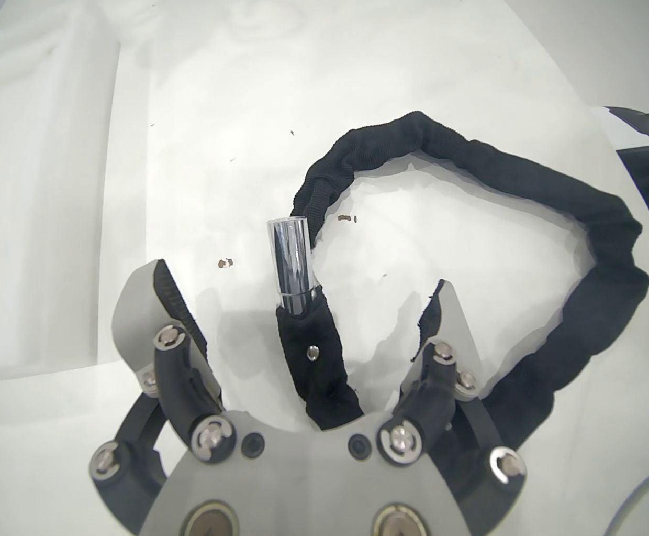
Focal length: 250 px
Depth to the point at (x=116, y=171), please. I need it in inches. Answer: ~6.7 inches
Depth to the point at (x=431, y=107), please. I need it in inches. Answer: ~7.2 inches
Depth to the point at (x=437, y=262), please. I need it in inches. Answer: ~5.9 inches
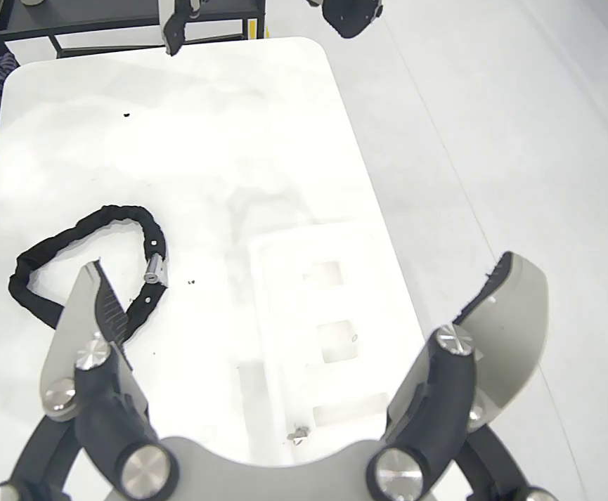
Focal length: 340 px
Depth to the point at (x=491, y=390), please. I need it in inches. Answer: ~3.3 inches
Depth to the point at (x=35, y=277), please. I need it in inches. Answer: ~17.4 inches
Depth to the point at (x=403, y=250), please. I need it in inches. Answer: ~45.6 inches
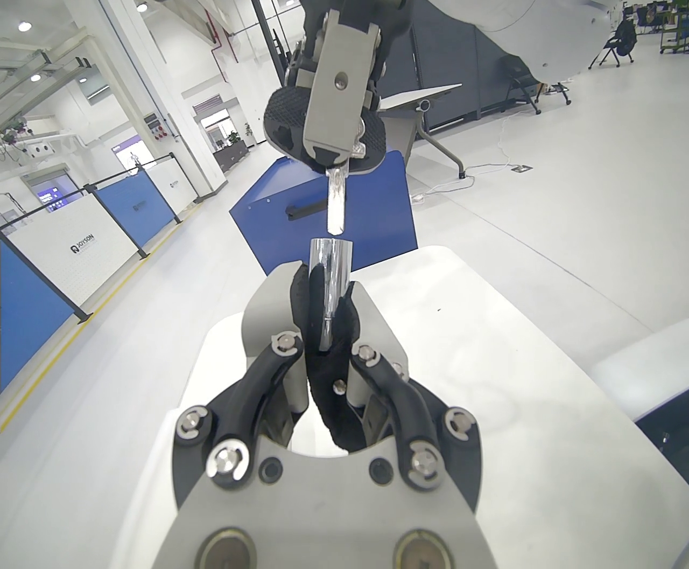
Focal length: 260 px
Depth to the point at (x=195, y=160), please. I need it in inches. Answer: ~213.7 inches
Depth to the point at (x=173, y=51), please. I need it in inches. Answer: ~198.6 inches
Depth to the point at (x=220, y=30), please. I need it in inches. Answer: ~204.1 inches
